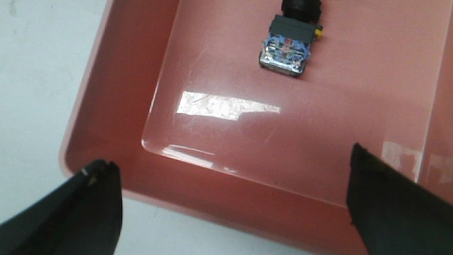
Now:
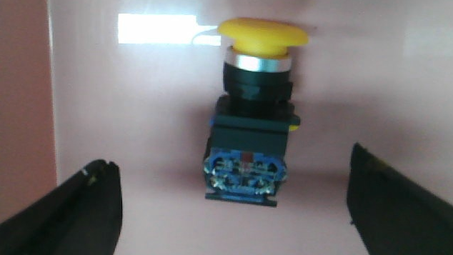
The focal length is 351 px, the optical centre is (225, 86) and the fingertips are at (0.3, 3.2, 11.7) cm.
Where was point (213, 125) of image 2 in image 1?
[272, 21]
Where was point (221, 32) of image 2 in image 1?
out of view
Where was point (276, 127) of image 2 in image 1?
[308, 27]
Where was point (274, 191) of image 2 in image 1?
[300, 67]
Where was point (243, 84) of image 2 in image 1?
out of view
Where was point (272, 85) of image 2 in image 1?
[311, 3]
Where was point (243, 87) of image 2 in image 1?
[294, 1]
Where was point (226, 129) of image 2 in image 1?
[280, 23]
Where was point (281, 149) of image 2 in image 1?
[309, 40]
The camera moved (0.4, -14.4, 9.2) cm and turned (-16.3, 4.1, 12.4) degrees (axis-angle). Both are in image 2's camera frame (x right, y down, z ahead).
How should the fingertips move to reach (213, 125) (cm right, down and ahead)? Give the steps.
Same point in image 1: (272, 21)
Lens distortion: small
Without the rotation = (272, 21) rotated by (16.3, -4.1, -12.4) degrees = (222, -97)
Shift in y = -97 - 125 = -222 px
Pixels from centre = -97 - 86 = -183 px
Depth = (focal length * move down - pixels from centre * move ahead) / shift = (351 * (-14.4) - (-183) * 9.2) / (-222) = (-5054.4 - (-1683.6)) / (-222) = -3370.8 / (-222) = 15.2 cm
Right of the camera = (x - centre x) * depth / focal length = (213 - 225) * 15.2 / 351 = -0.5 cm
Down from the camera = (y - centre y) * depth / focal length = (125 - 86) * 15.2 / 351 = 1.7 cm
From the fingertips = (right, down, depth) - fingertips = (-0.5, 1.7, 15.2) - (0.3, 3.2, 11.7) = (-0.8, -1.5, 3.5) cm
Is that point where the fingertips would close? no
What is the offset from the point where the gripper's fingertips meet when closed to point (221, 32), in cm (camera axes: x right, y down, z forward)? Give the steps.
Same point in image 1: out of view, so can't triangulate
Depth ~ 14.6 cm
Right of the camera = (x - centre x) * depth / focal length = (221 - 225) * 14.6 / 351 = -0.2 cm
Down from the camera = (y - centre y) * depth / focal length = (32 - 86) * 14.6 / 351 = -2.2 cm
From the fingertips = (right, down, depth) - fingertips = (-0.2, -2.2, 14.6) - (0.3, 3.2, 11.7) = (-0.5, -5.4, 2.9) cm
Is that point where the fingertips would close? no
